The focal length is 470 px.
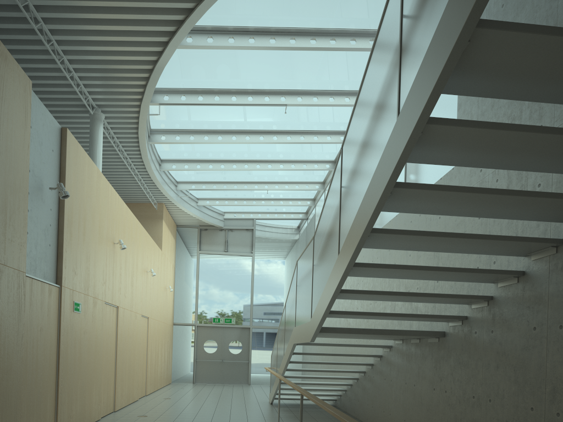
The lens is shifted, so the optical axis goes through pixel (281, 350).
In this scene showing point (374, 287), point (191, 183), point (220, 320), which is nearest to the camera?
point (374, 287)

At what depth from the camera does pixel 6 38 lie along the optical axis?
235 inches

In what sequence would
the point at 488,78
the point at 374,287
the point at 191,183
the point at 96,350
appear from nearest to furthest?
1. the point at 488,78
2. the point at 96,350
3. the point at 374,287
4. the point at 191,183

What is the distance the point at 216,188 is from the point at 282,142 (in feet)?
12.4

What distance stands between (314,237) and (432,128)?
310cm

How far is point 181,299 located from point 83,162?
10113mm

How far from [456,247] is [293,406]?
7.60 metres

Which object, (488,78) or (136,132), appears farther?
(136,132)

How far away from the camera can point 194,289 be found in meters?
16.8

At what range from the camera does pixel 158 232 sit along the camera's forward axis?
45.3 ft

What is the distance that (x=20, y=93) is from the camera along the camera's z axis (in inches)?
188

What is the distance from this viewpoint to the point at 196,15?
5.63m

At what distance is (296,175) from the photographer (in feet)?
42.9

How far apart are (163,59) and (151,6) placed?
101 centimetres

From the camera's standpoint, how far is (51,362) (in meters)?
5.89

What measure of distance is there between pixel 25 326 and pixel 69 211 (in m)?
1.95

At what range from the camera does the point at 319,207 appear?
14.8 metres

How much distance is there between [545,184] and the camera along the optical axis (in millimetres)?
3720

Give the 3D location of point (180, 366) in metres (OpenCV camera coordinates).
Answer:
(-3.65, 0.56, 16.79)

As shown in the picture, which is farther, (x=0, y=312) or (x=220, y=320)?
(x=220, y=320)

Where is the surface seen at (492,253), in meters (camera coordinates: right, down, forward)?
(1.74, -0.80, 3.85)

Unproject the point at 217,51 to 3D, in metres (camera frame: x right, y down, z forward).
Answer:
(-0.98, -4.64, 7.23)

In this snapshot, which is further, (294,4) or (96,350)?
(96,350)
